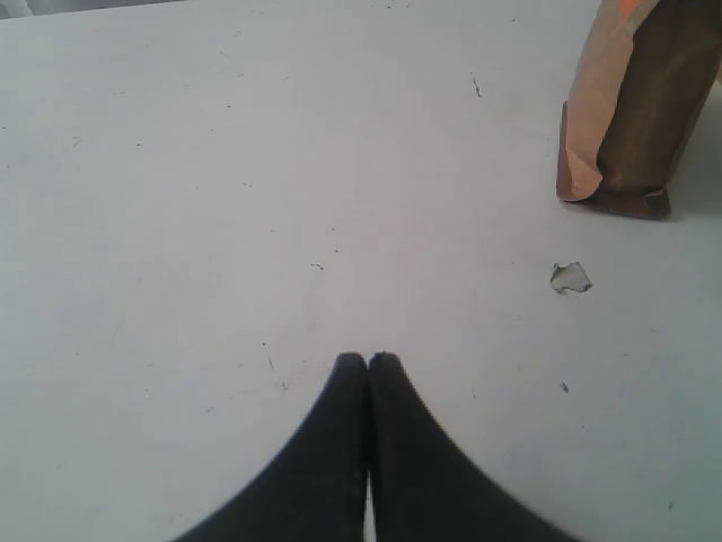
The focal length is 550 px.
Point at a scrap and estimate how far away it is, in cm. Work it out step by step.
Pixel: (570, 277)
Endpoints: (549, 279), (588, 277)
Span in pixels = sqrt((588 - 549)^2 + (279 - 277)^2) = 39 px
Actual span ≈ 2.0 cm
Depth = focal length * actual span / span in pixels = 550 * 2.0 / 39 = 28.2 cm
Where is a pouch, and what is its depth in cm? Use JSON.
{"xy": [632, 113], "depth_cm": 29.5}
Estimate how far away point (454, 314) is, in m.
0.285
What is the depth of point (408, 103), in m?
0.446
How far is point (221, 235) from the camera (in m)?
0.345
